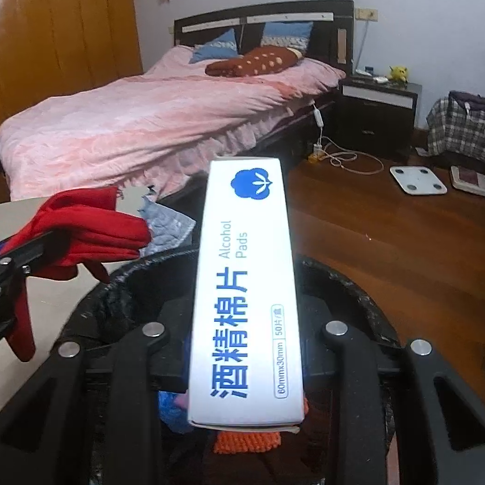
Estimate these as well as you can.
**Is the white carton at (244,364) narrower than 6cm or not?
a. Yes
b. No**
a.

**For moving the white carton at (244,364) to the red cloth at (105,234), state the direction in the image: up or down.
a. up
b. down**
a.

**Locate the red cloth at (105,234) first; is the white carton at (244,364) on its left or right side in the image?
a. right
b. left**
a.

**Toward the white carton at (244,364): does the red cloth at (105,234) go closer to the camera or farther from the camera?
a. farther
b. closer**
b.

